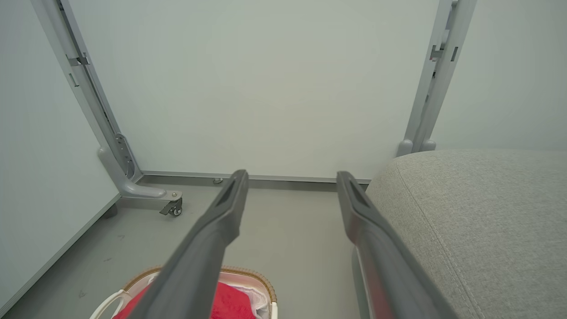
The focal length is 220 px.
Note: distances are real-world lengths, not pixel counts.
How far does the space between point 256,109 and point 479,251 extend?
59.3 cm

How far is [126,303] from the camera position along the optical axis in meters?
0.400

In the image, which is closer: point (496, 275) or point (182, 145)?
point (496, 275)

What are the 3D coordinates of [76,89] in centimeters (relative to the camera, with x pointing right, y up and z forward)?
(-55.9, 18.9, 58.0)

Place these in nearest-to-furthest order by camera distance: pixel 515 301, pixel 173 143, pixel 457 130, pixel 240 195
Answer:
pixel 240 195
pixel 515 301
pixel 457 130
pixel 173 143

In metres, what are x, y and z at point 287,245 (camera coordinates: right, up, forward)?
(0.013, -0.252, 0.647)

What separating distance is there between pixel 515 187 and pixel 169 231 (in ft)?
2.710

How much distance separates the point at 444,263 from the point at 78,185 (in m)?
0.834

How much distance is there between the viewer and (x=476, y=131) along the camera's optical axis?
2.090ft

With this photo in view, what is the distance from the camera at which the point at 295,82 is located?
24.67 inches

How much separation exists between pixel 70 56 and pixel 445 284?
90.9 cm

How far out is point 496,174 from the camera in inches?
12.63

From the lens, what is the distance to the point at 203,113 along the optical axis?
2.316 ft

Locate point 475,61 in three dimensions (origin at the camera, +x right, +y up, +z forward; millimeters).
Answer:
(490, 250, 547)

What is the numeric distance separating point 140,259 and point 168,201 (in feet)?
0.750

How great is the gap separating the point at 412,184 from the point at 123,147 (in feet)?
2.956

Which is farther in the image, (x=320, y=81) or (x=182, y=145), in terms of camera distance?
(x=182, y=145)

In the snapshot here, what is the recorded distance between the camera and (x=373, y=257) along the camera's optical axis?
0.068 meters

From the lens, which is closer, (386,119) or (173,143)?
(386,119)

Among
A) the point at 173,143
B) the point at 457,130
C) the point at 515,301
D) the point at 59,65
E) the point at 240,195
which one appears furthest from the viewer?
the point at 173,143

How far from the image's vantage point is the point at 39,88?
1.617ft

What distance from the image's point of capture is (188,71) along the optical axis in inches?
25.25

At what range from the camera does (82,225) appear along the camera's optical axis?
61.5 centimetres
